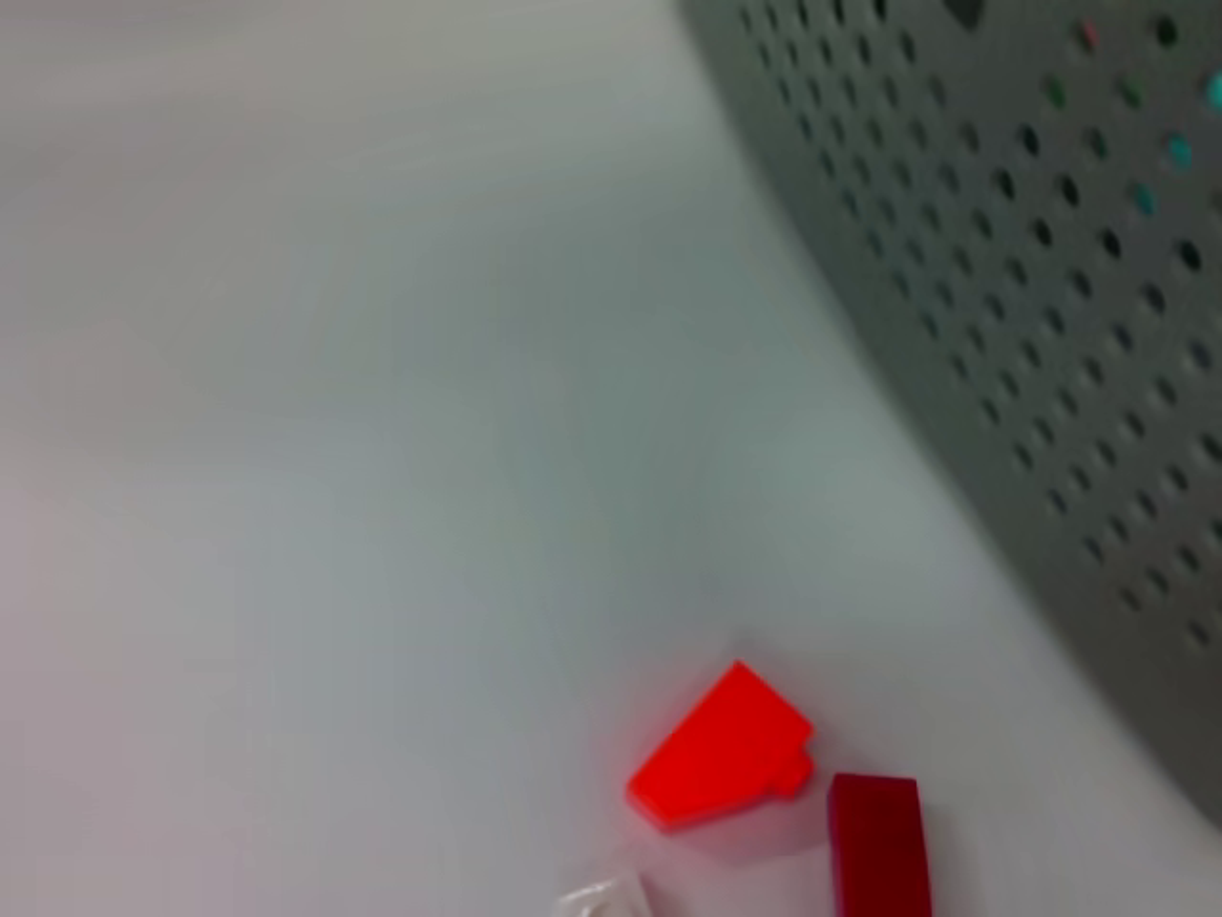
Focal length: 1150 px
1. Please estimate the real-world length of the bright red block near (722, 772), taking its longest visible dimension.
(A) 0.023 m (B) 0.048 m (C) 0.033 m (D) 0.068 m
(C) 0.033 m
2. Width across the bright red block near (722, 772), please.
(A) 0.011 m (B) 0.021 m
(B) 0.021 m
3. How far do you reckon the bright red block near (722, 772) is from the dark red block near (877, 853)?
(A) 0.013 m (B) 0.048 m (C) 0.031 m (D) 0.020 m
(C) 0.031 m
